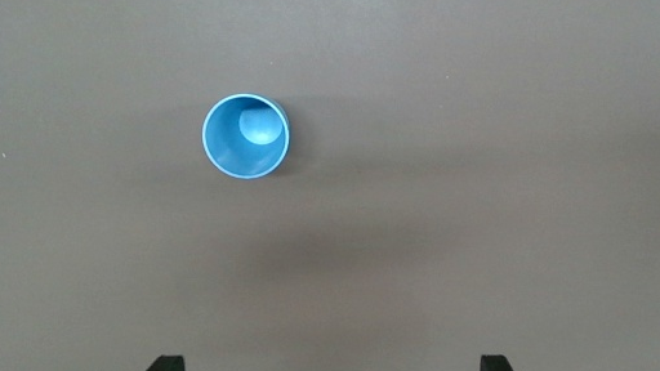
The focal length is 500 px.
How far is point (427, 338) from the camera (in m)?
0.649
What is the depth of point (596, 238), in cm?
62.9
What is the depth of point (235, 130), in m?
0.550
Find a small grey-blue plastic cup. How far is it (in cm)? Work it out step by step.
Pixel: (246, 129)
Opposite edges: (203, 135), (289, 135)
Size in the image = 289 − 203 = 86 px
Real size ≈ 9.2 cm
Distance from the camera = focal length × real size ÷ size in the image = 500 × 9.2 ÷ 86 = 53.5 cm
